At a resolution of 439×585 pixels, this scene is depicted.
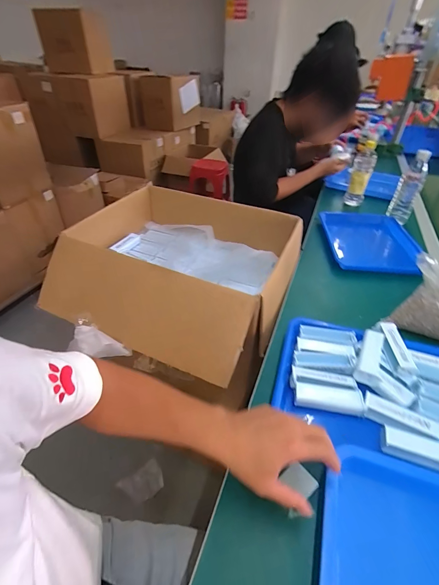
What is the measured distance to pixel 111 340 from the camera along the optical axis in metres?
0.551

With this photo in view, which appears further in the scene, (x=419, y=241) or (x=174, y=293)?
(x=419, y=241)

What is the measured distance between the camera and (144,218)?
0.927 metres

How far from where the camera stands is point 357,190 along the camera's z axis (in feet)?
3.606

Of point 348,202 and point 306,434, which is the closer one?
point 306,434

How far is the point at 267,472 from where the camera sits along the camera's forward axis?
31.8cm

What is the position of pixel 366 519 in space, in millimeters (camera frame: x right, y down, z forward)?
(184, 284, 364)

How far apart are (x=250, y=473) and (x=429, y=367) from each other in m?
0.379

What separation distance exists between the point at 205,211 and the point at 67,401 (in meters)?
0.719

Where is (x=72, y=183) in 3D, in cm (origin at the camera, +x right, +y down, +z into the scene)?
(-91.6, -67.8, 181.2)

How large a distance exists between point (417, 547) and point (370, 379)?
20.5cm

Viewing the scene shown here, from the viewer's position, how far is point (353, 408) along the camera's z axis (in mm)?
445

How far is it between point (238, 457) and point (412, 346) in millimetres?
411

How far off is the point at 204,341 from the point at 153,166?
2.531 m

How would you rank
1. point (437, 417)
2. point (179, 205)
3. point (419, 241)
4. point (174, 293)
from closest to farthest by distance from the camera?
point (437, 417) → point (174, 293) → point (179, 205) → point (419, 241)

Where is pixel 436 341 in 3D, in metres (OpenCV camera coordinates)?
(0.416, 0.094, 0.557)

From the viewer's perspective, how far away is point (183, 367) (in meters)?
0.550

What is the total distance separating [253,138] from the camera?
1225 mm

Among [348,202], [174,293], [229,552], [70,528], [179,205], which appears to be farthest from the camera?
[348,202]

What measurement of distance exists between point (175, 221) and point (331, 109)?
2.870ft

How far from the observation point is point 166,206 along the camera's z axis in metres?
0.901

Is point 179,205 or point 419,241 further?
point 419,241

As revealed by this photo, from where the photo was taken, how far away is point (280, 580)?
33.6 cm
